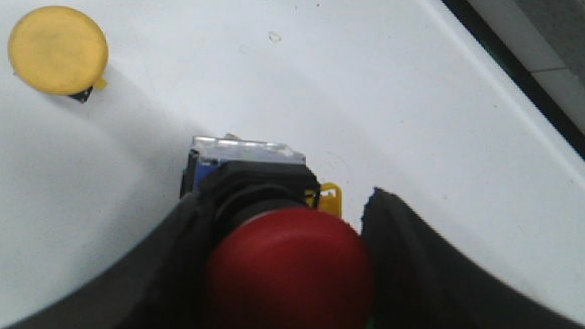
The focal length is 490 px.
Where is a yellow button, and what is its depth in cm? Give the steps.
Location: (58, 44)
Opposite edges: (58, 6), (58, 94)
Span in the image = 94 - 6 = 88 px
Actual span ≈ 3.7 cm
Depth = focal length · actual span / span in the image = 490 · 3.7 / 88 = 20.6 cm
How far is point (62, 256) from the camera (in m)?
0.273
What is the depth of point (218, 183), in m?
0.138
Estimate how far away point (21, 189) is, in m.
0.267
